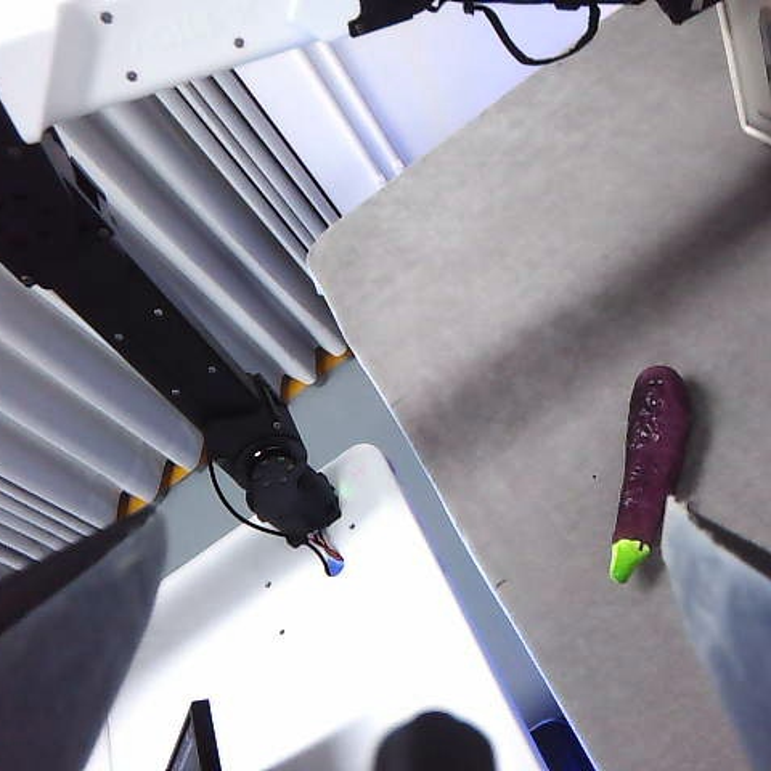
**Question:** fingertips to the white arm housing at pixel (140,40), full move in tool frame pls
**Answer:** Left by 140 millimeters, then up by 100 millimeters, then forward by 281 millimeters.

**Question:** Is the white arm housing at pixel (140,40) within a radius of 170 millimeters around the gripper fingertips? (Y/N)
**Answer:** N.

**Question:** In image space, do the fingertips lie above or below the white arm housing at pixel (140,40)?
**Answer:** Below.

